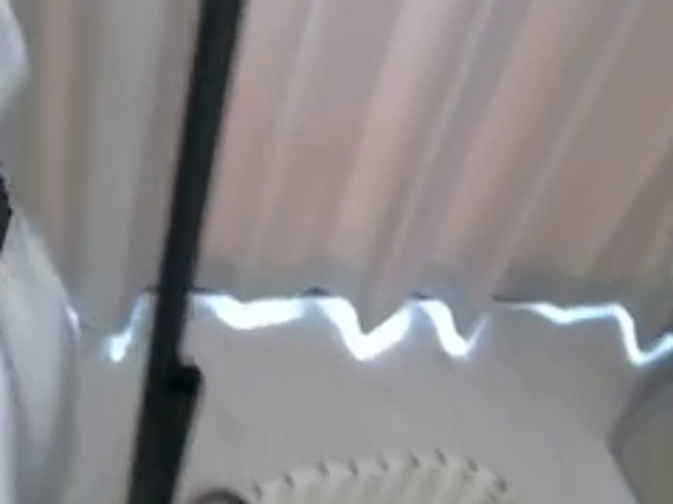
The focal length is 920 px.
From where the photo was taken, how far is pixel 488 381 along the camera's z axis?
5.420 ft

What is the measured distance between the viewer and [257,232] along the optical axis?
4.880 feet

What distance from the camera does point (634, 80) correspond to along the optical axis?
1.396 m

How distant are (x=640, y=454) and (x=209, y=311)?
77.5 cm

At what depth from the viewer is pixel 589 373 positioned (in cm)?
173.7

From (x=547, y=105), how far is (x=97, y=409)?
831mm

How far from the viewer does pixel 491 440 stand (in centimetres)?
156.2

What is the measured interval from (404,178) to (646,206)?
0.472m

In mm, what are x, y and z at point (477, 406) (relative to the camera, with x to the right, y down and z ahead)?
(243, 269, 1609)

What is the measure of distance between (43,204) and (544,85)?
76.5 cm

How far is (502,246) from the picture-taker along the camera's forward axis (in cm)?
159.7

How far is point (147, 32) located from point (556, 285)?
96.8cm

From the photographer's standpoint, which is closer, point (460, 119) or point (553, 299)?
point (460, 119)

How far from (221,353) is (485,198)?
1.673ft

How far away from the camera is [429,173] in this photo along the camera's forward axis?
1448mm

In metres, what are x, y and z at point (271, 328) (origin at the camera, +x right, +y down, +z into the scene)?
(-0.115, 0.131, 1.583)

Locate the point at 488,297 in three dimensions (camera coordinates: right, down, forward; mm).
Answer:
(272, 80, 1659)

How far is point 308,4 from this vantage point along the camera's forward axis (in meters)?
1.176

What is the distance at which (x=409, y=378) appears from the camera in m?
1.607
